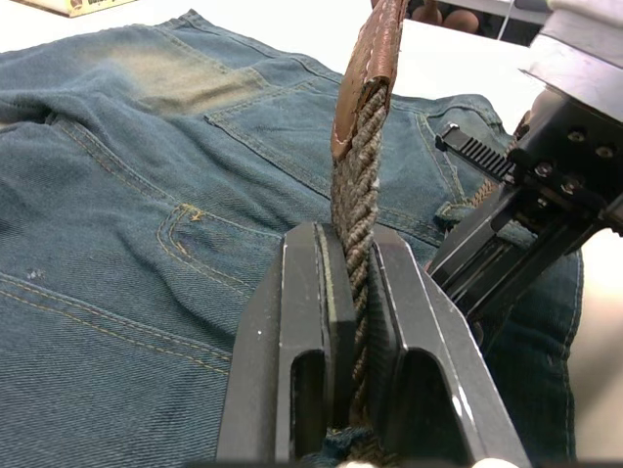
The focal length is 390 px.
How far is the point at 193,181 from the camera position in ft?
0.883

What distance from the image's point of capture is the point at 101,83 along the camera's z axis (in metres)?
0.338

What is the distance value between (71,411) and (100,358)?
24mm

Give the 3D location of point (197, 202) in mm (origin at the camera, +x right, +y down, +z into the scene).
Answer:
(-75, -21, 254)

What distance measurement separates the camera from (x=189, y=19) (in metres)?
0.481

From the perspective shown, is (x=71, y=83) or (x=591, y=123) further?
(x=71, y=83)

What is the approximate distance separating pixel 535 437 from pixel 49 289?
9.63 inches

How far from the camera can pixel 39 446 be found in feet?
0.493

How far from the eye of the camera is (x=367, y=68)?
75mm

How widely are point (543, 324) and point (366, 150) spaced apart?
0.178m

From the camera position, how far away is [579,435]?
0.178 m

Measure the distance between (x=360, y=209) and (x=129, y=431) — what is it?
0.472ft

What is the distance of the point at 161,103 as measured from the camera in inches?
13.32

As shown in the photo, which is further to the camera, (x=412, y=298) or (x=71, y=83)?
(x=71, y=83)

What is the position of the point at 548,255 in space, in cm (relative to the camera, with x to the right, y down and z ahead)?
(8.8, 0.8, 14.4)

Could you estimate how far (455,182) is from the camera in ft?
0.905

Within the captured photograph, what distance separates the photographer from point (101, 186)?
259 mm

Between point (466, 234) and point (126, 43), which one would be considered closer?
point (466, 234)

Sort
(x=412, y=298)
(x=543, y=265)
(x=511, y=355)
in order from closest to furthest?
(x=412, y=298) < (x=543, y=265) < (x=511, y=355)

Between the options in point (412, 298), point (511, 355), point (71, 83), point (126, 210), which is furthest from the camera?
point (71, 83)

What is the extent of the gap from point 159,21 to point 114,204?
378mm

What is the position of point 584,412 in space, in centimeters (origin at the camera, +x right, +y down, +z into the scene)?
(13.2, 8.6, 18.7)

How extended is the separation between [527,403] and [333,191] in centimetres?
15.7
